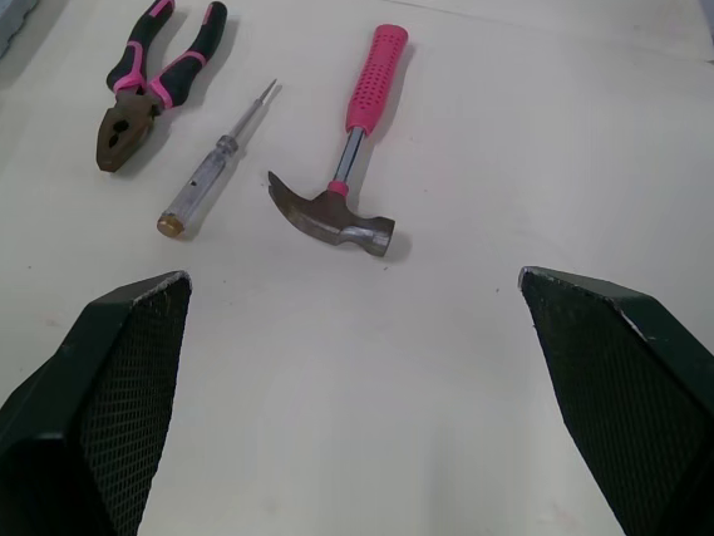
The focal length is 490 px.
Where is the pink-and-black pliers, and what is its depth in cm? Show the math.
Pixel: (141, 98)
Edges: (120, 61), (184, 100)
Size in pixels = sqrt((184 - 120)^2 + (100 - 61)^2) = 75 px
Real size: about 4.7 cm
Distance = focal length * real size / size in pixels = 490 * 4.7 / 75 = 30.7 cm
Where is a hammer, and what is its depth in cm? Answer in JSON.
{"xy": [325, 217], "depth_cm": 24.8}
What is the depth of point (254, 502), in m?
0.192
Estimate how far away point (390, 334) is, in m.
0.230
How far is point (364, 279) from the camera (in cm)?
24.4
